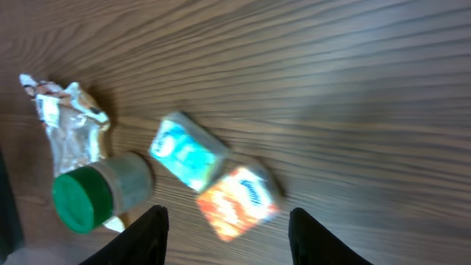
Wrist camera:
Measured sideways from the fingers, the position of the teal packet is 44 millimeters to the left.
Only counting the approach direction, the teal packet is forward of the fingertip plane by 127 millimeters.
